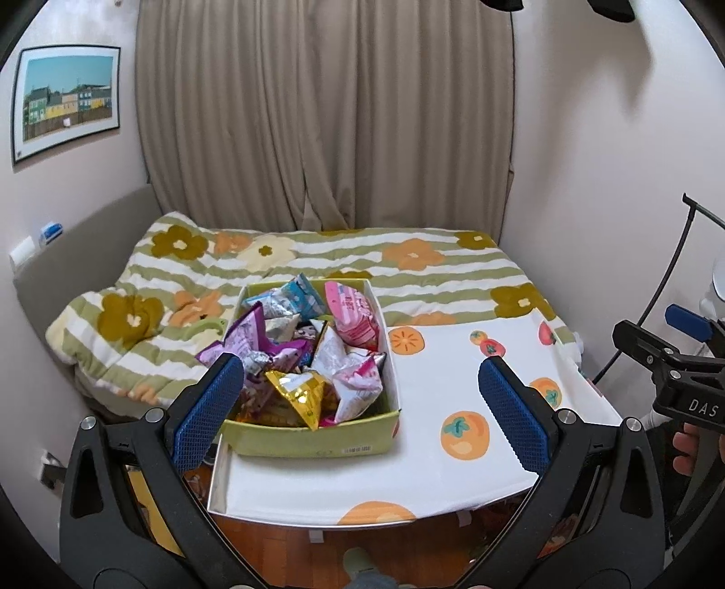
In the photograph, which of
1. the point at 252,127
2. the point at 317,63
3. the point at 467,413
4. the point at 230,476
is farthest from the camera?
the point at 252,127

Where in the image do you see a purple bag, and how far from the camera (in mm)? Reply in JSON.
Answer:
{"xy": [240, 340], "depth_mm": 317}

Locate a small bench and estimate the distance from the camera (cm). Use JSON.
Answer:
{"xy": [453, 480], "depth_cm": 32.1}

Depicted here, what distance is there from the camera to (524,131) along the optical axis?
1.144 metres

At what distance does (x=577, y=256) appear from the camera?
0.903 metres

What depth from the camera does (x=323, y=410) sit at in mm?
325

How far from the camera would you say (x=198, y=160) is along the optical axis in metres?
1.258

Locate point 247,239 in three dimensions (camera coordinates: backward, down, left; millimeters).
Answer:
(-1367, -204, 604)

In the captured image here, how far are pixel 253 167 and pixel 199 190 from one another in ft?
1.181

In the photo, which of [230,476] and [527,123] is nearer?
[230,476]

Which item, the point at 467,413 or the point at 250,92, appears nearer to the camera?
the point at 467,413

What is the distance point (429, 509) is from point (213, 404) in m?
0.369

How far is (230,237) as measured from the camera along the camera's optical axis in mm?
1361

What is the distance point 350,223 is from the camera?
158.0 centimetres

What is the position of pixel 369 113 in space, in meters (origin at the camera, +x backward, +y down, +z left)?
(-1.268, -0.847, -0.028)

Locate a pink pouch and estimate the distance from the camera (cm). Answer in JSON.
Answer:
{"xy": [356, 317], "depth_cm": 43.7}

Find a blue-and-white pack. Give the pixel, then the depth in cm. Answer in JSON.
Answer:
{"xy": [290, 301], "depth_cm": 49.2}

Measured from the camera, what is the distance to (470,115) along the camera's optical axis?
1.267 meters

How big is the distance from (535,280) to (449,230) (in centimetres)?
62.3

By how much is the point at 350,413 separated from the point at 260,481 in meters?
0.193

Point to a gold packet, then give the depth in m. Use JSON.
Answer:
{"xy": [297, 392], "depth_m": 0.310}

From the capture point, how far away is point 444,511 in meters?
0.275

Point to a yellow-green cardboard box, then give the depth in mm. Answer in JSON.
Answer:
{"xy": [313, 440], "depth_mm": 308}
